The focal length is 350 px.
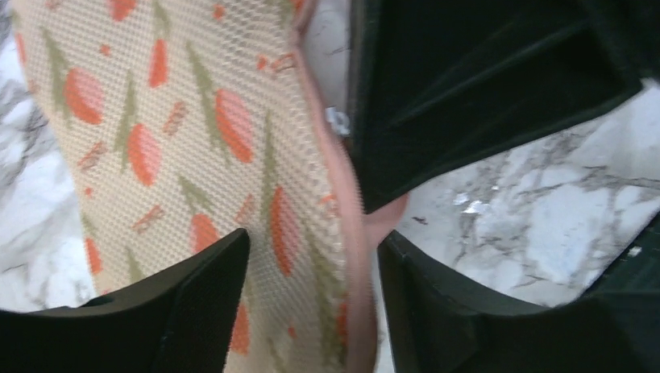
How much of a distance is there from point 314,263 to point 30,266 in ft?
0.70

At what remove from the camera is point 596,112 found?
0.08 m

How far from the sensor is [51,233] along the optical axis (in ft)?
0.69

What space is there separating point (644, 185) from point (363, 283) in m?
0.20

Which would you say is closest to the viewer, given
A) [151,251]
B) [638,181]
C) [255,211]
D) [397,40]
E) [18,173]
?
[397,40]

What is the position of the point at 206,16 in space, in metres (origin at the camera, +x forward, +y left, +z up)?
(0.137, 0.048, 0.067)

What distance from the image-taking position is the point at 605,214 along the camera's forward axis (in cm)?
19.3

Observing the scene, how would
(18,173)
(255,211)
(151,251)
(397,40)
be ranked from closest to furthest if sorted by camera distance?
(397,40), (255,211), (151,251), (18,173)

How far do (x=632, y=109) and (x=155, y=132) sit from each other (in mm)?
254

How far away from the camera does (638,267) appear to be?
0.19 m

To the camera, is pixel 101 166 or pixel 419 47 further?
pixel 101 166

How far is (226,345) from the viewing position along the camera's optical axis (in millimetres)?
114

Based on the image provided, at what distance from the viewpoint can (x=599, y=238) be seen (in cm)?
19.2

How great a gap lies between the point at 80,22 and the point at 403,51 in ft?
0.58

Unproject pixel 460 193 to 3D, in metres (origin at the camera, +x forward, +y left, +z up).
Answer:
(0.198, -0.074, -0.004)

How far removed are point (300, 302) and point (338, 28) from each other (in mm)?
166

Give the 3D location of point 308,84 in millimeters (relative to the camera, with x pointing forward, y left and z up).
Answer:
(118, 7, 34)

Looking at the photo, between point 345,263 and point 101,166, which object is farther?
point 101,166

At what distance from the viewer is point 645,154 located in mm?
193

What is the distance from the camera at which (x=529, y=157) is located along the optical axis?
0.646 feet

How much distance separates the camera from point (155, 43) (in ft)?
0.50

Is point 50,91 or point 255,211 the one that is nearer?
point 255,211

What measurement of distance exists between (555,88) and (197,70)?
0.12 metres
